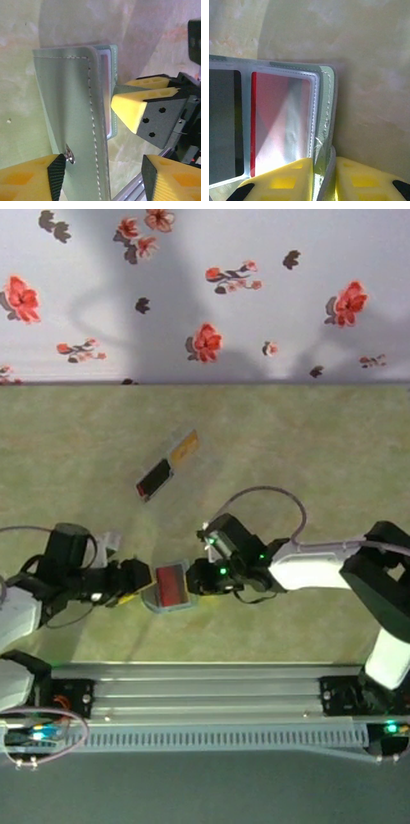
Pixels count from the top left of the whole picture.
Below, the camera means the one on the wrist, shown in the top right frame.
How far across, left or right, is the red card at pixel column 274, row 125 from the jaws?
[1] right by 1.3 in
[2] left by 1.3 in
2
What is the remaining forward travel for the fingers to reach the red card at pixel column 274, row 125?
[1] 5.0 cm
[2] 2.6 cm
2
